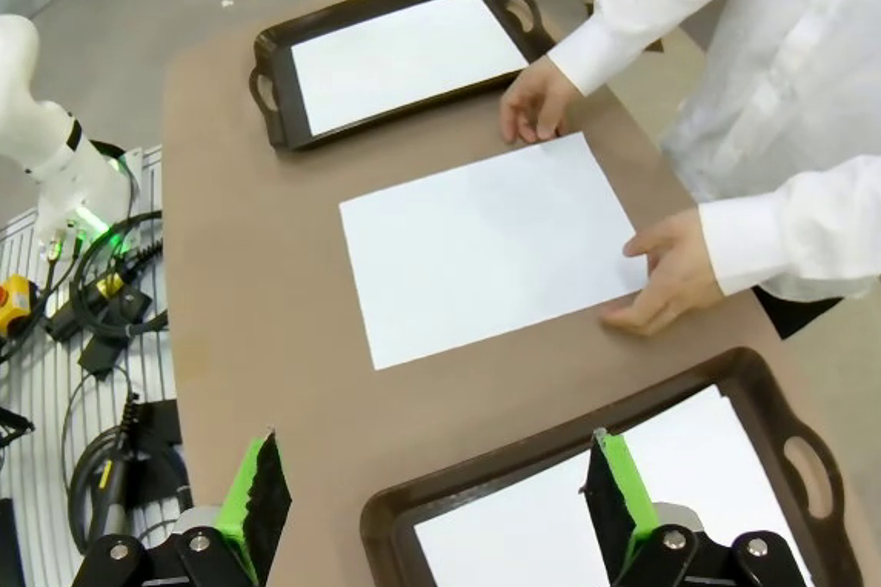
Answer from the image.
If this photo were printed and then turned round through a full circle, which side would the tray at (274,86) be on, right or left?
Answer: Left
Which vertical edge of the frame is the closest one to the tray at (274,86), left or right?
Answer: Left
